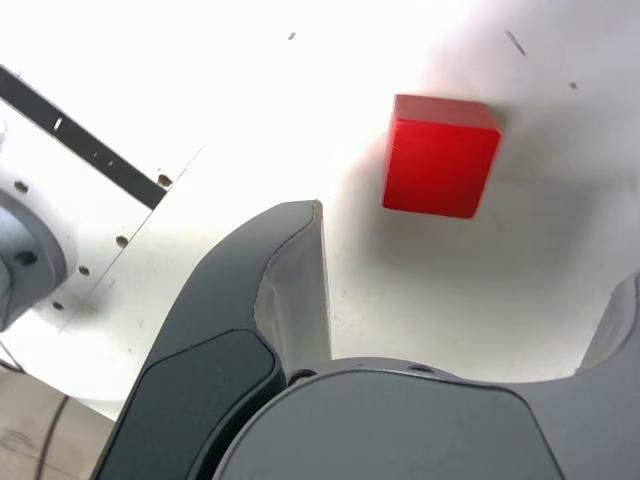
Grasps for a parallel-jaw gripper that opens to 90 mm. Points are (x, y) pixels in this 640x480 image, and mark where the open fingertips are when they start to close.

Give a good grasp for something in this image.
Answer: [[365, 136], [498, 153]]

